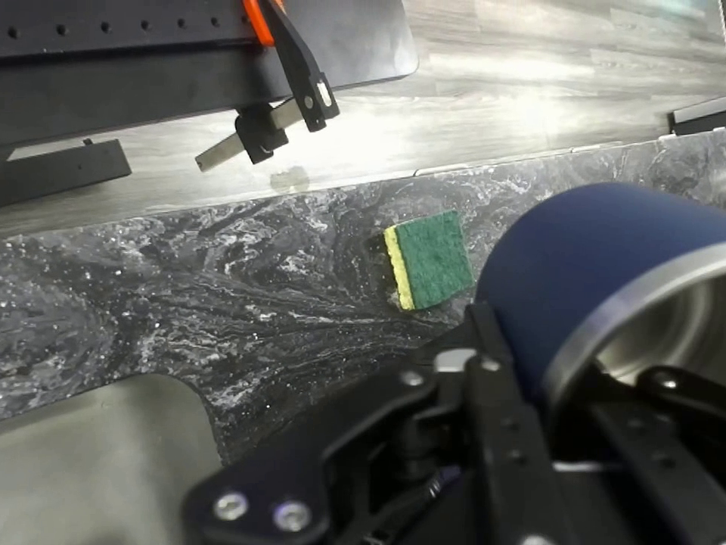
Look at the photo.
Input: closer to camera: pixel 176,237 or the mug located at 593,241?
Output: The mug located at 593,241.
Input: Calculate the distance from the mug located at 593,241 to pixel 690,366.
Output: 10 centimeters.
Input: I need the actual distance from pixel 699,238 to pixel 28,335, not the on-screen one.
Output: 30 centimeters.
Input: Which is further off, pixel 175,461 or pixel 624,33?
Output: Pixel 624,33.
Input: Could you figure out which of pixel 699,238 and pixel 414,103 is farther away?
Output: Pixel 414,103.
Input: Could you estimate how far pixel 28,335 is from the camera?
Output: 29 centimeters.
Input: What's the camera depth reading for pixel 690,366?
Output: 20 centimeters.
